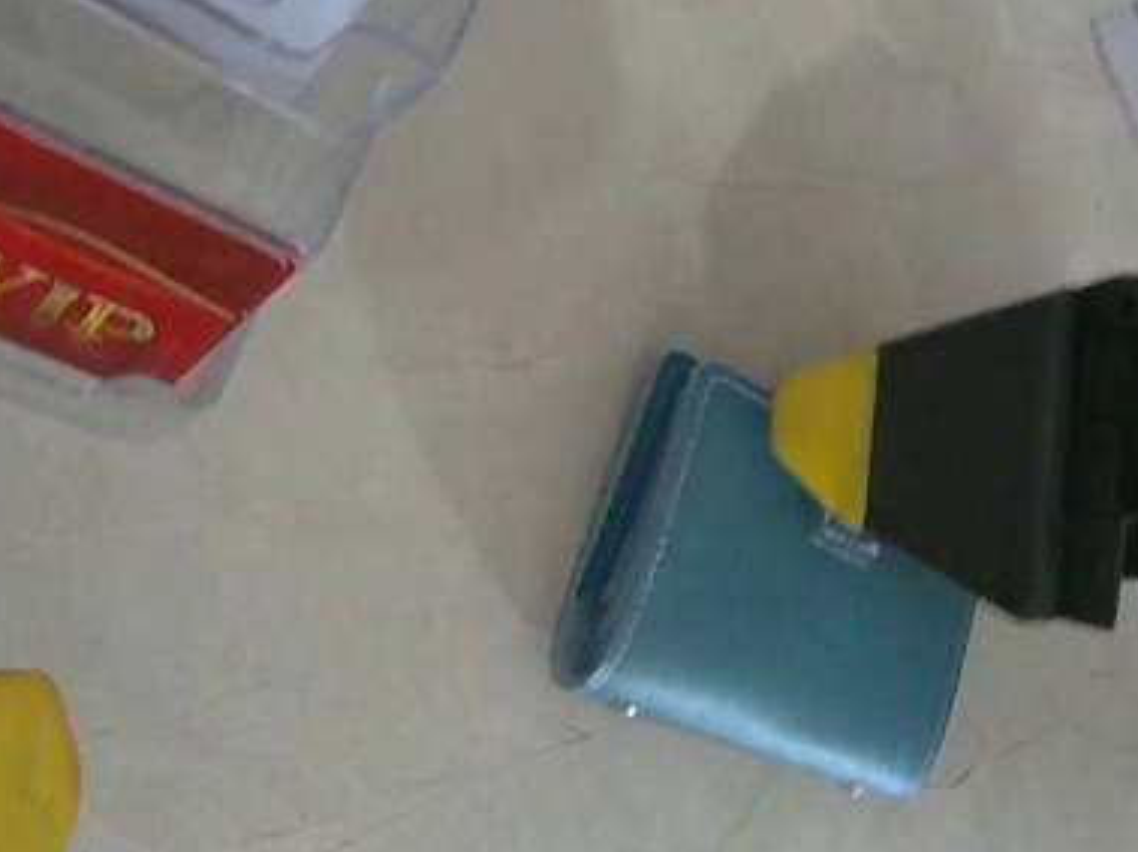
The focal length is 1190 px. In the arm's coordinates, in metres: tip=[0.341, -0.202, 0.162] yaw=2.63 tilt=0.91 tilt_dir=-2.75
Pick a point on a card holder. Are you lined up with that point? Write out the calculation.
Card holder: pixel (748, 615)
Spot straight below the gripper: (134, 634)
Error right in the picture ≈ 0.119 m
Error up in the picture ≈ 0.000 m
Picture right, in the arm's axes = (cos(yaw), sin(yaw)) = (cos(2.63), sin(2.63)) = (-0.872, 0.490)
Picture up, in the arm's axes = (-sin(yaw), cos(yaw)) = (-0.490, -0.872)
Move = error right · picture right + error up · picture up = 0.119 · (-0.872, 0.490) + 0.000 · (-0.490, -0.872) = (-0.104, 0.058) m
New position = tip + move = (0.341, -0.202) + (-0.104, 0.058) = (0.237, -0.144) m
Length of the move = √((-0.104)² + 0.058²) = 0.119 m
Lined up (within 0.02 m)? 0.119 ≥ 0.02, so no
